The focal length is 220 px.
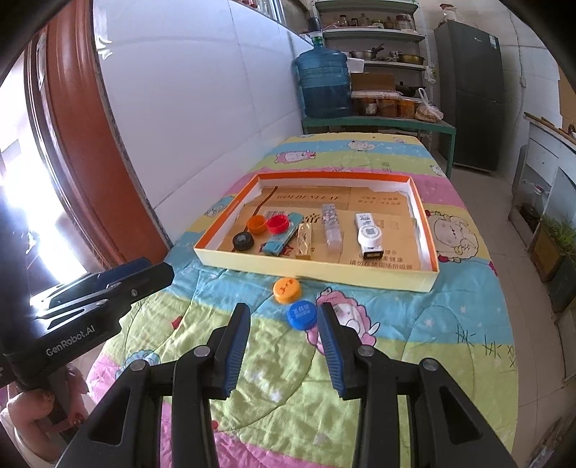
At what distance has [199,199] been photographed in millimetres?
412

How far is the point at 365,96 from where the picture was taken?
866 mm

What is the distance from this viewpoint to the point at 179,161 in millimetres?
347

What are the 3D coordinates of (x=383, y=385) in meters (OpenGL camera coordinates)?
(0.032, -0.044, -0.058)

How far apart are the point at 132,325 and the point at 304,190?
37.1 centimetres

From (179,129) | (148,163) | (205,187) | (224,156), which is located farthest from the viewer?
(224,156)

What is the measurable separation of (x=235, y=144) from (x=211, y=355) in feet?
1.76

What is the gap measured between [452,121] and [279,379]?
7.415 ft

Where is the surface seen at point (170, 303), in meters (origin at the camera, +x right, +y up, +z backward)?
(-0.153, -0.069, -0.259)

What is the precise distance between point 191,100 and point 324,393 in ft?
1.66

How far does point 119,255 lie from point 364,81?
1.27 metres

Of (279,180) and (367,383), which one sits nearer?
(367,383)

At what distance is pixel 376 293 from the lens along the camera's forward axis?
0.22 metres

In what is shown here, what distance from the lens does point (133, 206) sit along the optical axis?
27.4 centimetres

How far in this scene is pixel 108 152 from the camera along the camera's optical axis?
8.28 inches

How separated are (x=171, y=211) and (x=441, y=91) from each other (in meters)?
2.39

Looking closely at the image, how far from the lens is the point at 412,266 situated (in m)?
0.23

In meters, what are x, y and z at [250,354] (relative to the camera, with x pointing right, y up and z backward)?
(-0.035, -0.100, -0.197)

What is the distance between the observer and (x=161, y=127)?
28.9 cm

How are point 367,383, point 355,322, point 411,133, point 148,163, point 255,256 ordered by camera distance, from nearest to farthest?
1. point 367,383
2. point 355,322
3. point 255,256
4. point 148,163
5. point 411,133

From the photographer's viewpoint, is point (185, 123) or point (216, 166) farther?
point (216, 166)

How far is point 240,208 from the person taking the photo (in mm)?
382

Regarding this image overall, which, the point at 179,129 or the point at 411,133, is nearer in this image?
the point at 179,129
